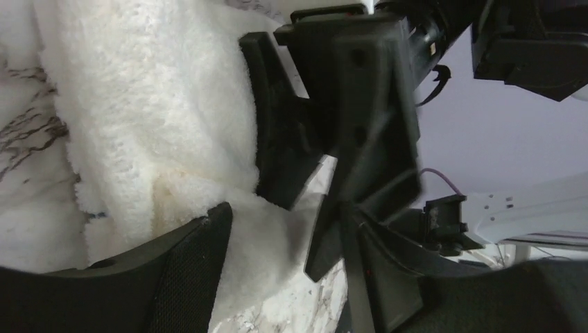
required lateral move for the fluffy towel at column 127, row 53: left
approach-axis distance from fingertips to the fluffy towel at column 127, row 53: 1.5 centimetres
